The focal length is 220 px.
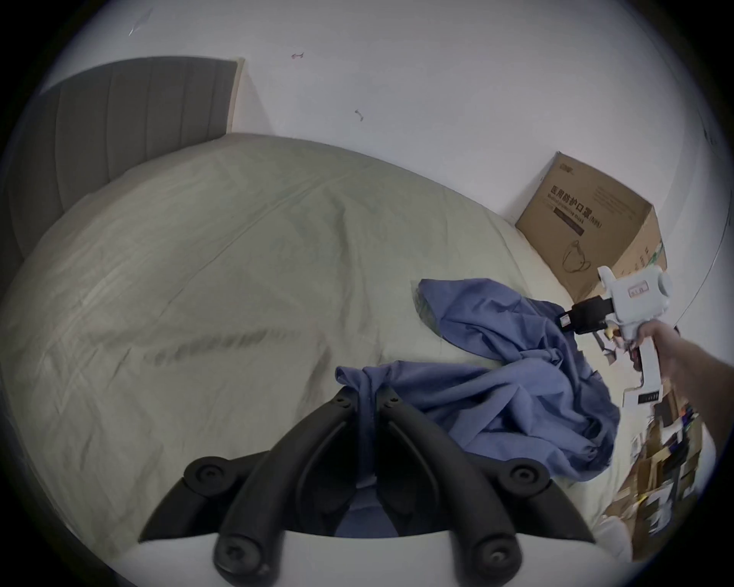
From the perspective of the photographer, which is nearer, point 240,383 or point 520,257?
point 240,383

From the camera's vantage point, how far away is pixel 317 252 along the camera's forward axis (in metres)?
0.250

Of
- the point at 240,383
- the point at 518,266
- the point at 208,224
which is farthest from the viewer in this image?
the point at 518,266

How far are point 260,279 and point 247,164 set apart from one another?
1.294 ft

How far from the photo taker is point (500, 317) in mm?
222

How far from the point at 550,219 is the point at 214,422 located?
1.205 m

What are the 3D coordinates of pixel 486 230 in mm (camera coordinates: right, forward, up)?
(365, 584, 196)

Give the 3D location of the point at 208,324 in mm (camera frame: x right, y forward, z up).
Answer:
(-130, 147, -24)

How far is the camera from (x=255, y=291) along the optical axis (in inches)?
7.29

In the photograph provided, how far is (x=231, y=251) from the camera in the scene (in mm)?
207

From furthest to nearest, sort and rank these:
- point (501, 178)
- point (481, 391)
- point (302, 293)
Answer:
1. point (501, 178)
2. point (302, 293)
3. point (481, 391)

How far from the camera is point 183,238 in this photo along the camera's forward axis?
0.195 meters

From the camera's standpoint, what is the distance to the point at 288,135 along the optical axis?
75.7cm

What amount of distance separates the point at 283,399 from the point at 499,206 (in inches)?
47.74

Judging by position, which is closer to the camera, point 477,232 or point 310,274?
point 310,274

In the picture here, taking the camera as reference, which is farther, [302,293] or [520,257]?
[520,257]

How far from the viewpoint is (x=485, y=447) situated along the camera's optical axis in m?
0.129

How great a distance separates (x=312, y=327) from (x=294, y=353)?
0.030 metres

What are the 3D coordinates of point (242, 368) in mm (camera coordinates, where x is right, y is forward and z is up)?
(-91, 136, -54)

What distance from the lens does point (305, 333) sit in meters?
0.175

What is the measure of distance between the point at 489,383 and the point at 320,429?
146 mm

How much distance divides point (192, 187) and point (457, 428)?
0.503 meters

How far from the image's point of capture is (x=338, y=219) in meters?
0.320
